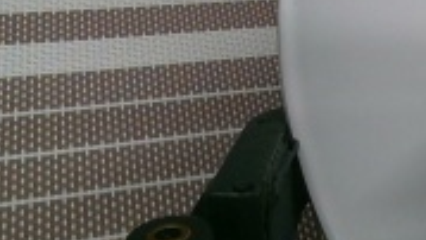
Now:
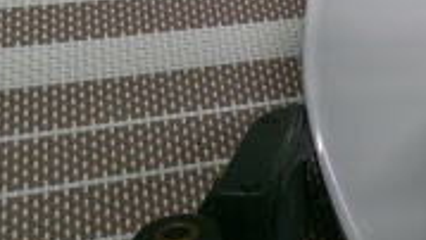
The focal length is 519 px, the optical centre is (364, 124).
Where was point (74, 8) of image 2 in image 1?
[64, 15]
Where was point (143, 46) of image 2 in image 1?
[121, 46]
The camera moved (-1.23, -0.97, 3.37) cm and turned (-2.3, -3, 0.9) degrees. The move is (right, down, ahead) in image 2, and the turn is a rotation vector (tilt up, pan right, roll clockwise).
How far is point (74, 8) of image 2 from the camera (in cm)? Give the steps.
In image 1: (64, 15)
Lens distortion: small
Without the rotation = (64, 15) rotated by (2.3, 3, -0.9) degrees = (95, 1)
Shift in x = 95 - 74 = 21 px
Pixels from centre = 95 - 364 = -269 px
Depth = (focal length * move right - pixels from centre * move ahead) / shift = (519 * (-1.23) - (-269) * 3.37) / 21 = (-638.37 - (-906.53)) / 21 = 268.16 / 21 = 12.8 cm
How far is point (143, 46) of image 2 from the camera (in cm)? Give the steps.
In image 1: (121, 46)
Lens distortion: small
Without the rotation = (121, 46) rotated by (2.3, 3, -0.9) degrees = (151, 30)
Shift in y = 30 - 46 = -16 px
Pixels from centre = 30 - 124 = -94 px
Depth = (focal length * move down - pixels from centre * move ahead) / shift = (519 * (-0.97) - (-94) * 3.37) / (-16) = (-503.43 - (-316.78)) / (-16) = -186.65 / (-16) = 11.7 cm
